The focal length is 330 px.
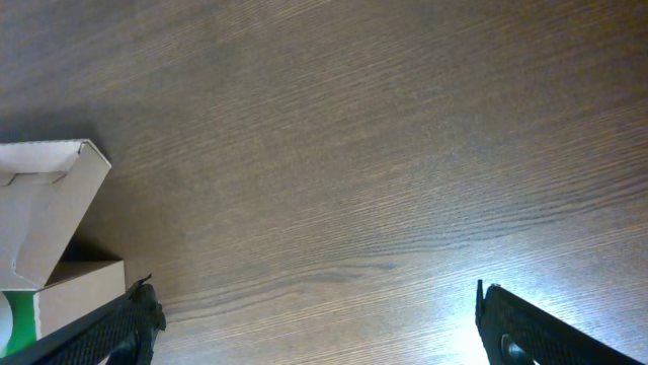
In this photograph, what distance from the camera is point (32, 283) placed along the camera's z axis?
10.68 inches

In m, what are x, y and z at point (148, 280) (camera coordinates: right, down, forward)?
(-0.193, 0.111, 0.366)

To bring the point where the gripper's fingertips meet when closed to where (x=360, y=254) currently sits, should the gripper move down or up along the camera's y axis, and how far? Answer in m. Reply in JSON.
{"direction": "down", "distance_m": 0.040}

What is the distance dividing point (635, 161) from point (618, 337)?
0.17 metres

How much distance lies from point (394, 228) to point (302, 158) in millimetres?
117

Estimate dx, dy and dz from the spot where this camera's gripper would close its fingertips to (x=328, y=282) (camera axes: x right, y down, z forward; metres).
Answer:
(0.008, 0.070, 0.246)

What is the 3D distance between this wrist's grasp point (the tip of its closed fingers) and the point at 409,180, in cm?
25.1

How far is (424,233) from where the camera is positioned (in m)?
0.33

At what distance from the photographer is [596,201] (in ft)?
1.01

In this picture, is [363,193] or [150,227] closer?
[363,193]

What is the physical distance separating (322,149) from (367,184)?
0.06 meters

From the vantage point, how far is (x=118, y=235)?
0.37m

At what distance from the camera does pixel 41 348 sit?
0.196 ft

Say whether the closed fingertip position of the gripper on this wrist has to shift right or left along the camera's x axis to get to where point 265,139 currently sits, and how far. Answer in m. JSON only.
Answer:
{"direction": "left", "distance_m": 0.058}

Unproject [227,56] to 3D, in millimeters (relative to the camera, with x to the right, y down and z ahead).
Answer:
(-99, -132, 346)

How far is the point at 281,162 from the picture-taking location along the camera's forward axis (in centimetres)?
34.3

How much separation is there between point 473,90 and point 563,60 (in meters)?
0.09

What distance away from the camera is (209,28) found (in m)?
0.35

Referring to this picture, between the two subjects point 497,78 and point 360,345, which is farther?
point 360,345

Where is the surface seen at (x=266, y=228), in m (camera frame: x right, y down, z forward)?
(-0.057, 0.050, 0.347)

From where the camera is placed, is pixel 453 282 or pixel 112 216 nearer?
pixel 453 282

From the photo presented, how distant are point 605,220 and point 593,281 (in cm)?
5.9

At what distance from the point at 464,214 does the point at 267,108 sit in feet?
0.74

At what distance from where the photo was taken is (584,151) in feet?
1.01

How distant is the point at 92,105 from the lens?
0.37 meters
